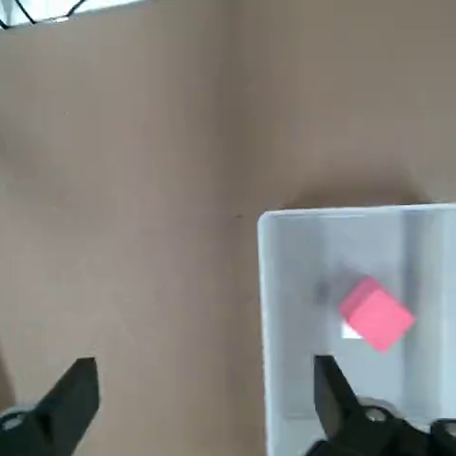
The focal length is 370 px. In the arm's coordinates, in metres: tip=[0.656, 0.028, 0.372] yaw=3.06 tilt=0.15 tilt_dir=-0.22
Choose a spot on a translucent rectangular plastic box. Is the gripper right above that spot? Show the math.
Translucent rectangular plastic box: pixel (429, 252)
Going straight down, the gripper lands at: (261, 244)
Offset right in the picture ≈ 0.218 m
Offset up in the picture ≈ -0.006 m
Picture right, in the arm's axes = (cos(yaw), sin(yaw)) = (cos(3.06), sin(3.06)) = (-0.997, 0.082)
Picture up, in the arm's axes = (-sin(yaw), cos(yaw)) = (-0.082, -0.997)
Move = offset right * picture right + offset up * picture up = 0.218 * (-0.997, 0.082) + (-0.006) * (-0.082, -0.997) = (-0.217, 0.024) m
New position = tip + move = (0.656, 0.028) + (-0.217, 0.024) = (0.439, 0.052) m
Distance to move = sqrt((-0.217)^2 + 0.024^2) = 0.218 m
Lined up (within 0.02 m)? 0.218 >= 0.02, so no
